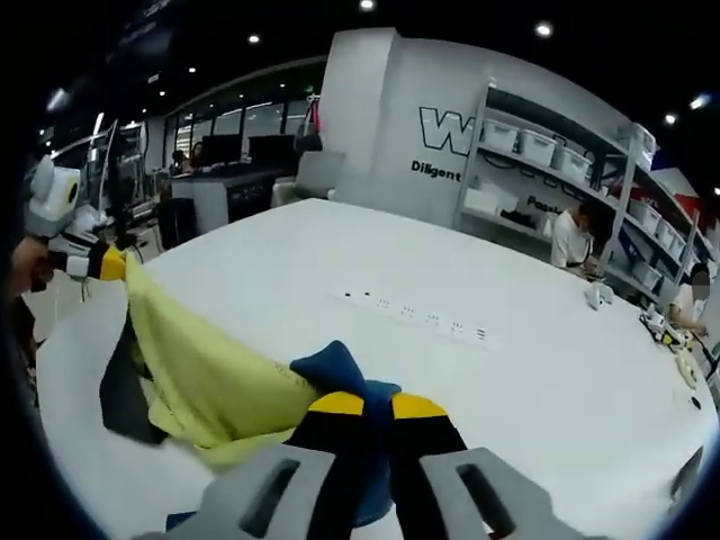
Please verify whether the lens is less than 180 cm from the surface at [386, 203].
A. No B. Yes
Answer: A.
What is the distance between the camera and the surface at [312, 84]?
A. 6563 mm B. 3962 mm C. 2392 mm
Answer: C.
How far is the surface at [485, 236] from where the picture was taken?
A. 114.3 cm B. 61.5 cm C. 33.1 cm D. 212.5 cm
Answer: D.
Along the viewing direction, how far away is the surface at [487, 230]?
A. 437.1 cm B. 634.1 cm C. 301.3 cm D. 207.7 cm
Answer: D.
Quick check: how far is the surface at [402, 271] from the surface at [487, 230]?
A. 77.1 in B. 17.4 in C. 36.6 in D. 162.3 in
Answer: A.
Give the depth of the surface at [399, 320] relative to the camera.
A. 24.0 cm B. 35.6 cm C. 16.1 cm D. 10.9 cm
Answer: B.
